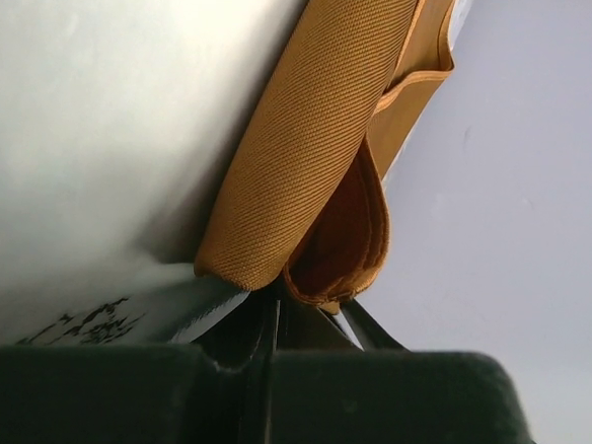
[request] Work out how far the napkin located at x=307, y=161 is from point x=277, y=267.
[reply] 2.1 centimetres
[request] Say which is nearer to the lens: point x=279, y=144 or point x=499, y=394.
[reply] point x=499, y=394
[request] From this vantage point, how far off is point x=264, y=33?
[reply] 7.3 centimetres
